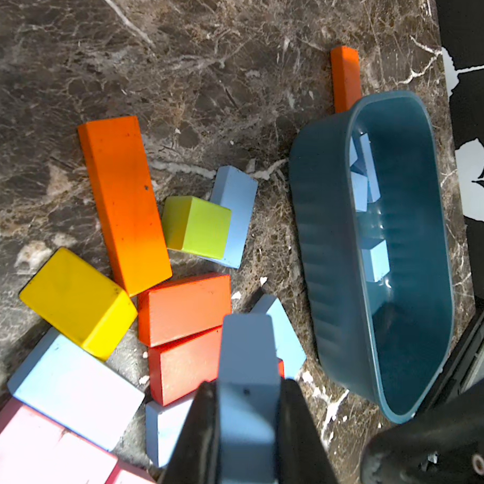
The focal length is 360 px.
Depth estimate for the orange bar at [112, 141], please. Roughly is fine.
I'd say 19 centimetres.
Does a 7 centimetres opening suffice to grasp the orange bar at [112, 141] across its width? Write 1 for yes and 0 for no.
1
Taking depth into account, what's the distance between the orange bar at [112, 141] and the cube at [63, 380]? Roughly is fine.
roughly 11 centimetres
